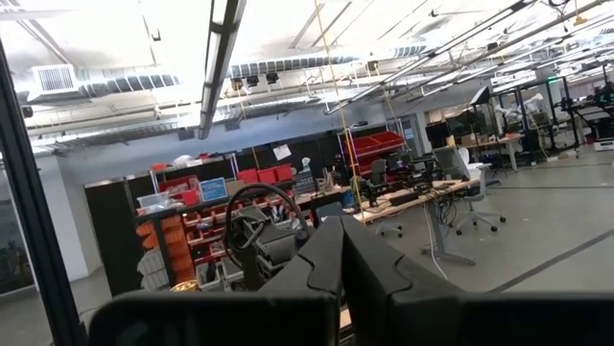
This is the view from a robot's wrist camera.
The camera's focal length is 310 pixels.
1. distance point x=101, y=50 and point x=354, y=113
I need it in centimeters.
~348.3 centimeters.
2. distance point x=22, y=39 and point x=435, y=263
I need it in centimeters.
~441.1 centimeters.
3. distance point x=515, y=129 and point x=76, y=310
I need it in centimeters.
~569.9 centimeters.
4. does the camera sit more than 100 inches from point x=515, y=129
Yes.
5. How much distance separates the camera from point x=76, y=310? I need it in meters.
~0.605 meters.
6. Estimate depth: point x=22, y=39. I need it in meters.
~2.822 meters.
